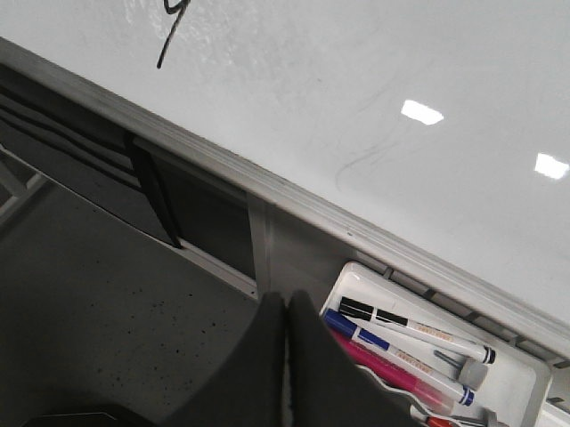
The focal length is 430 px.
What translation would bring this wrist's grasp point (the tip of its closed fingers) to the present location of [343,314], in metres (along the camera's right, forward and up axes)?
(0.050, 0.291, -0.071)

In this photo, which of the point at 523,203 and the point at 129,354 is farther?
the point at 129,354

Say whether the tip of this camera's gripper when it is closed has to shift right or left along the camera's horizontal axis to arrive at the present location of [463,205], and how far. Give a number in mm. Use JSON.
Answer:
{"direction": "right", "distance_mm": 101}

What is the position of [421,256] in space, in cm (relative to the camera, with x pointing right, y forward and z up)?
(8.2, 26.9, -3.2)

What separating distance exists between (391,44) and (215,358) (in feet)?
3.052

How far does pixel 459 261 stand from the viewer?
0.263 metres

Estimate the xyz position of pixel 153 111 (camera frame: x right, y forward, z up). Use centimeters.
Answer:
(-9.8, 31.8, 6.7)

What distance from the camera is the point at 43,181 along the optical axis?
1.179 meters

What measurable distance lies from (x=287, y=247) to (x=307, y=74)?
233 mm

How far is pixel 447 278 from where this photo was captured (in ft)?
0.868

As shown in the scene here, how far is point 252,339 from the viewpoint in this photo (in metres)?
0.087

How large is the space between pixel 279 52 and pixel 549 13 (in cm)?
14.6

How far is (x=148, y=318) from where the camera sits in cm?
107.1

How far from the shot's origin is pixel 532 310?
254mm

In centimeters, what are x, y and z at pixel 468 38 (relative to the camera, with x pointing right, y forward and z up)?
(9.5, 23.2, 8.8)

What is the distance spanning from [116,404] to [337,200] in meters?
0.915

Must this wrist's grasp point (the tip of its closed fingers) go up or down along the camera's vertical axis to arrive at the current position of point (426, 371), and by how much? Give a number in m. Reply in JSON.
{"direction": "down", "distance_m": 0.113}

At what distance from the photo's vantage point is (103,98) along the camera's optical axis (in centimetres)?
32.8

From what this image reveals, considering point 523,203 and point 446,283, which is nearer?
point 523,203

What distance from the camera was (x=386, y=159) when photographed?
0.868 feet

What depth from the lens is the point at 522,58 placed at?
22.6cm

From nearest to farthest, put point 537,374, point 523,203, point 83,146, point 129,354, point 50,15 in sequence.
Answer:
1. point 523,203
2. point 50,15
3. point 537,374
4. point 83,146
5. point 129,354

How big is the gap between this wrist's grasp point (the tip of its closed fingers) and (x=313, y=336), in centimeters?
3.0

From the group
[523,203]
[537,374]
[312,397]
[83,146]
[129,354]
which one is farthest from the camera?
[129,354]

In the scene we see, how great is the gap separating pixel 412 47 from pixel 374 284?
0.236 meters

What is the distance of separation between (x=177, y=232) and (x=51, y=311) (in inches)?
24.75

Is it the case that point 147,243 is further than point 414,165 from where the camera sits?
Yes
